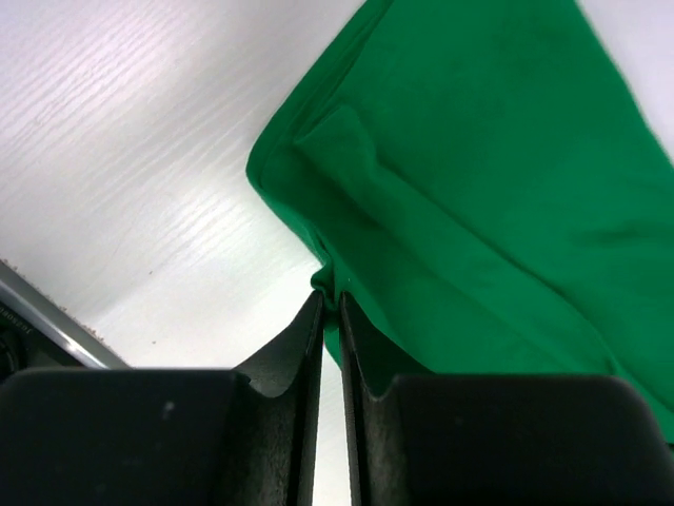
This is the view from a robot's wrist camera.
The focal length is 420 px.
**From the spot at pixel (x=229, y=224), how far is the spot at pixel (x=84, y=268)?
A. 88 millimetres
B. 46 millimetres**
A.

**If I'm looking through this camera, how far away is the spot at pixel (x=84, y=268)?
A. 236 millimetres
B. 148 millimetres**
A.

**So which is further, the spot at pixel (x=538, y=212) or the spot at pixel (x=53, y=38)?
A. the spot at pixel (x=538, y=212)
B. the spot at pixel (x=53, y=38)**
A.

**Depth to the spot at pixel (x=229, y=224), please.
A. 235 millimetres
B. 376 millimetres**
A.

